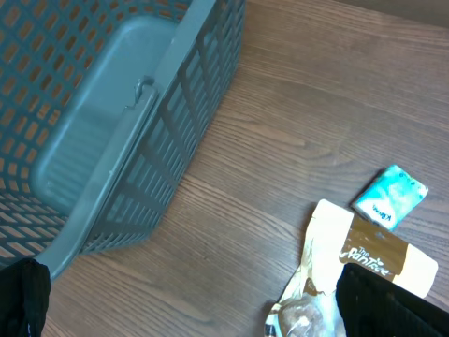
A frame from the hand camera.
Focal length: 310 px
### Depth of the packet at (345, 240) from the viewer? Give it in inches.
14.0

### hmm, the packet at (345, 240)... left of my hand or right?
right

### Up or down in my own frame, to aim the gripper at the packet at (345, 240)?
down

